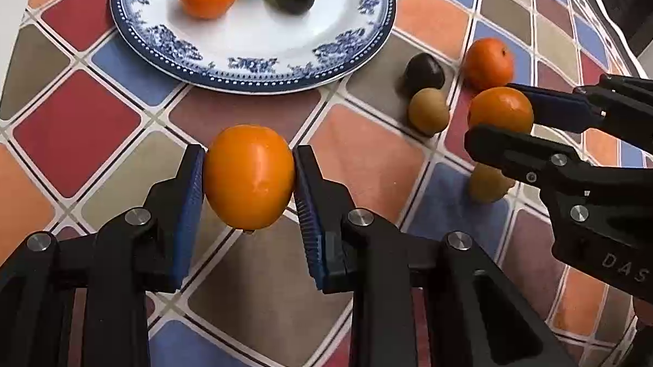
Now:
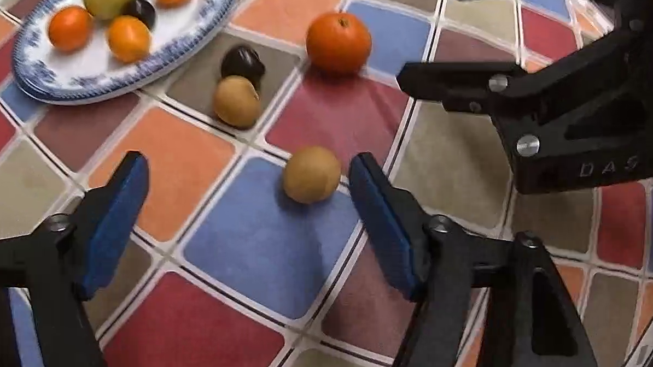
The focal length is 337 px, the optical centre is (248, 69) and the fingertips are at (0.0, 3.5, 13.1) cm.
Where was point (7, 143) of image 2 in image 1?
[129, 135]
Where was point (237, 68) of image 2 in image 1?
[429, 78]
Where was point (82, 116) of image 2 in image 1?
[262, 108]
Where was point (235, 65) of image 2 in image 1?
[427, 76]
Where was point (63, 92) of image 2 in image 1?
[225, 75]
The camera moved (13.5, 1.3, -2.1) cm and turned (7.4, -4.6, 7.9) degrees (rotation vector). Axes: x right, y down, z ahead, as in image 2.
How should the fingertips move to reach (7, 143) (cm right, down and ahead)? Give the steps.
In image 1: (129, 135)
Lens distortion: too large to triangulate
Depth: about 20.3 cm
Right of the camera: about -18.2 cm
Down from the camera: about 5.6 cm
Offset = (right, down, depth) - fingertips = (-18.2, 5.6, 20.3) - (0.0, 3.5, 13.1) = (-18.2, 2.1, 7.2) cm
Between the fingers? no
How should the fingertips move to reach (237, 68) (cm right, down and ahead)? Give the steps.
In image 1: (429, 78)
Lens distortion: too large to triangulate
Depth: about 19.8 cm
Right of the camera = (x - centre x) * depth / focal length = (237 - 248) * 19.8 / 337 = -0.6 cm
Down from the camera = (y - centre y) * depth / focal length = (68 - 69) * 19.8 / 337 = -0.1 cm
Offset = (right, down, depth) - fingertips = (-0.6, -0.1, 19.8) - (0.0, 3.5, 13.1) = (-0.6, -3.6, 6.7) cm
Between the fingers? no
